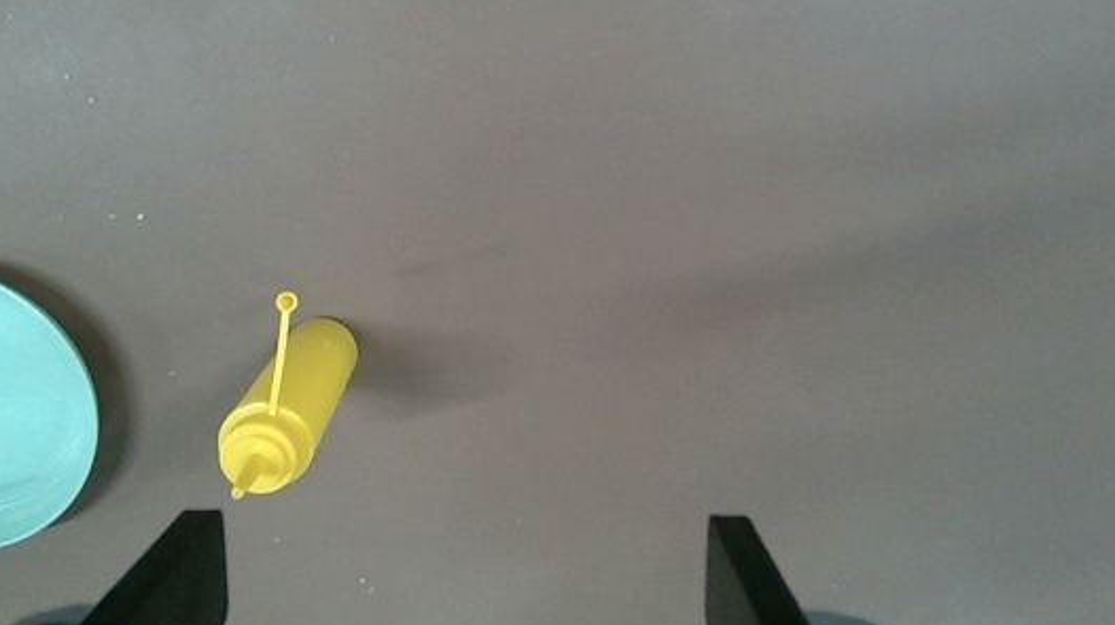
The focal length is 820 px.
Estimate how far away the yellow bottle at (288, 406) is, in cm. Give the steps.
True size ≈ 4.5 cm
Opposite edges: (250, 389), (328, 424)
Size in the image = √((328 − 250)² + (424 − 389)²) = 85 px
Distance from the camera = focal length × true size ÷ size in the image = 820 × 4.5 ÷ 85 = 43.4 cm
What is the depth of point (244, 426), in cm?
39.1
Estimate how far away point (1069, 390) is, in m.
0.558
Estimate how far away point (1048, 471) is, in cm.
57.1
